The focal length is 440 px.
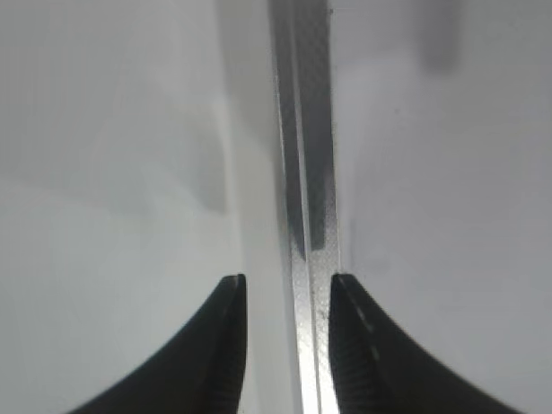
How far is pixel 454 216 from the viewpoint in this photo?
0.141 meters

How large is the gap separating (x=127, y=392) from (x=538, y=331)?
13.8 cm

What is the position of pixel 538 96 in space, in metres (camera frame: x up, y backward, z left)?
(0.033, -0.133, -0.079)

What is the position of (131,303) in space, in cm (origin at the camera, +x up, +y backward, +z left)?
(-3.2, -14.9, 4.8)

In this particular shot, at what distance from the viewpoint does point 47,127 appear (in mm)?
135

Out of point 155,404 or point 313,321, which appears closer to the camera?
point 155,404

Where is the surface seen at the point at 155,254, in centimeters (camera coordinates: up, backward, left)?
(-1.5, -14.5, 3.9)

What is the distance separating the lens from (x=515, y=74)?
131 millimetres

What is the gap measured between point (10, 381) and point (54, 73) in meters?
0.105

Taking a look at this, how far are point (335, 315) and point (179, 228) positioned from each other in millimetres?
61

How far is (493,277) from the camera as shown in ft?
0.479

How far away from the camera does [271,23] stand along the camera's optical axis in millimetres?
128

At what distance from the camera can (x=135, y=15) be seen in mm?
128

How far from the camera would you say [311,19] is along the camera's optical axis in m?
0.128

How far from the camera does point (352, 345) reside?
91 millimetres

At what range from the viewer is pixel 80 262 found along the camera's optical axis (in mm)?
145

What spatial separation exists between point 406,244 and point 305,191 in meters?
0.037

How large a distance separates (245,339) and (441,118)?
87mm

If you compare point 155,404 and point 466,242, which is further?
point 466,242

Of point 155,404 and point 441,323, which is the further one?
point 441,323

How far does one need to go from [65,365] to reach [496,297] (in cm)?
14.6
